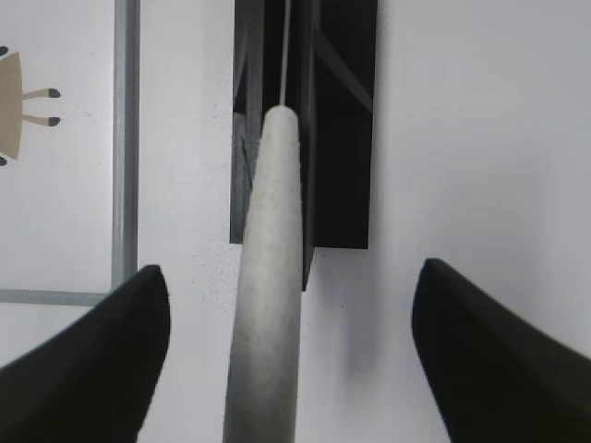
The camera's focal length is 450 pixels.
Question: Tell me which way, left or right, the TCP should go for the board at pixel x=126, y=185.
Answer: left

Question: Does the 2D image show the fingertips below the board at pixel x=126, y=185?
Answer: yes

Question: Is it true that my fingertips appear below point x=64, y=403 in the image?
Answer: no

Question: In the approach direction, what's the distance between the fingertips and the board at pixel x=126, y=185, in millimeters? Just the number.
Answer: 143

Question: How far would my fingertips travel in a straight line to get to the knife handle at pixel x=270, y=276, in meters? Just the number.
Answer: 0.009

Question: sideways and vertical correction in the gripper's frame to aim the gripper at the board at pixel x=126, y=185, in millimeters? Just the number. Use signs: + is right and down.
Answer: (-92, 24)

